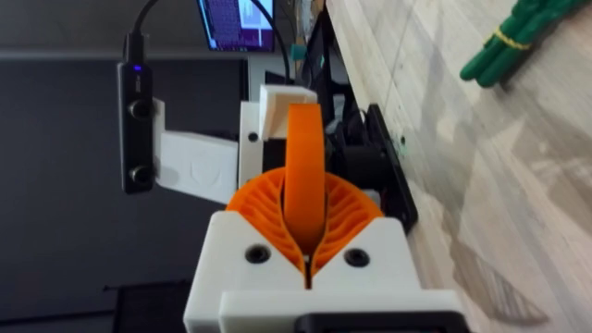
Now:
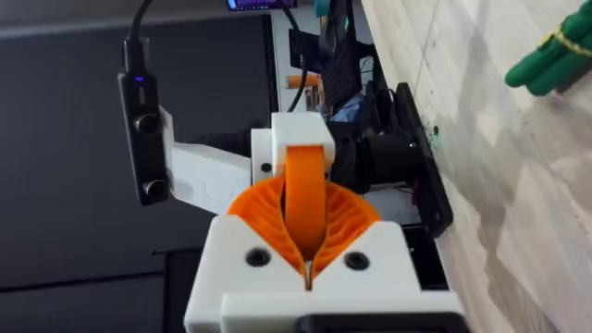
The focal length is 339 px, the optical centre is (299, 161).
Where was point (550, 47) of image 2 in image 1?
[493, 44]
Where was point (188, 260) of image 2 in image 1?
[143, 296]
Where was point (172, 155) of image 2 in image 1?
[161, 141]
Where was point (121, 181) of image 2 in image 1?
[77, 211]
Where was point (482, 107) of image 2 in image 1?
[442, 111]
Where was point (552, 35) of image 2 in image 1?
[493, 34]
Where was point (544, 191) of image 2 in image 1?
[493, 171]
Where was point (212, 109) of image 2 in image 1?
hidden
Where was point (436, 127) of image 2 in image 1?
[402, 137]
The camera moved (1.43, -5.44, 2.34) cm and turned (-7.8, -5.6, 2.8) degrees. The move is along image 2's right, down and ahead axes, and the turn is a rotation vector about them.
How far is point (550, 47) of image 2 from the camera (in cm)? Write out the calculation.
In image 1: (493, 44)
Lens distortion: small
With the camera's turn undone = (493, 44) rotated by (7.8, 5.6, -2.8) degrees = (546, -32)
Parallax in y = -32 − 47 = -79 px
Pixels from centre = -32 − 161 = -193 px
Depth = (focal length × move down − pixels from centre × move ahead) ÷ parallax = (339 × (-5.44) − (-193) × 2.34) ÷ (-79) = (-1844.16 − (-451.62)) ÷ (-79) = -1392.54 ÷ (-79) = 17.6 cm
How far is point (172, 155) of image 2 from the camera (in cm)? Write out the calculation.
In image 1: (161, 141)
Lens distortion: small
With the camera's turn undone = (161, 141) rotated by (7.8, 5.6, -2.8) degrees = (195, 101)
Parallax in y = 101 − 155 = -54 px
Pixels from centre = 101 − 161 = -60 px
Depth = (focal length × move down − pixels from centre × move ahead) ÷ parallax = (339 × (-5.44) − (-60) × 2.34) ÷ (-54) = (-1844.16 − (-140.4)) ÷ (-54) = -1703.76 ÷ (-54) = 31.6 cm
